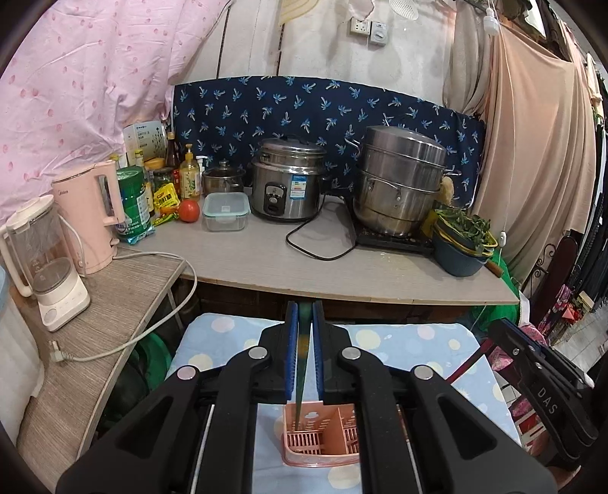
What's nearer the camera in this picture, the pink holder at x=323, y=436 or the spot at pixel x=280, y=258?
The pink holder at x=323, y=436

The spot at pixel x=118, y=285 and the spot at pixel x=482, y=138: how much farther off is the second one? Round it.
39 cm

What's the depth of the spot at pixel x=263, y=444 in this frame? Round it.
25 cm

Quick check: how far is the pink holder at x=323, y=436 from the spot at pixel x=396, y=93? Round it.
110 cm

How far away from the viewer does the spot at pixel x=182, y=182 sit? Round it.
78 cm

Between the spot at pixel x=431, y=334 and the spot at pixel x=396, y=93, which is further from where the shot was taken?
The spot at pixel x=396, y=93

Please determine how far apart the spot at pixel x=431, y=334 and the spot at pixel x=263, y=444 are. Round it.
43 cm

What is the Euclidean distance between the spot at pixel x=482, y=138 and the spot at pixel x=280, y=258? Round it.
106 cm

